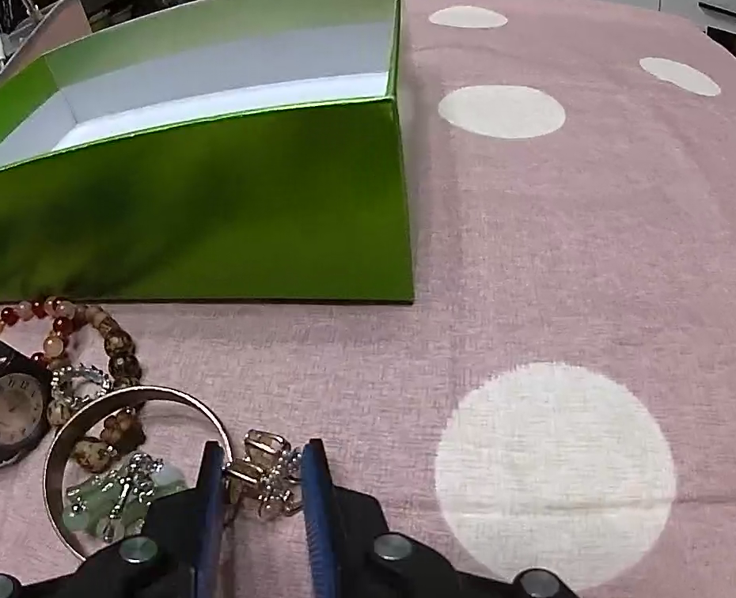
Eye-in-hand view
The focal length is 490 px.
Find the open green box and give the pixel. Return JSON.
=> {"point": [195, 222]}
Give an estimate of the distance between the surface at column 46, row 555 and the surface at column 437, row 468. In centimeters, please. Return JSON.
=> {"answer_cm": 12.3}
Depth reading at the surface at column 102, row 333 in centimeters? Return JSON.
=> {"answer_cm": 16.5}
Give a pixel on a pink cloth, and its distance along the optical axis in centimeters. Return JSON.
=> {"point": [631, 293], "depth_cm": 16.1}
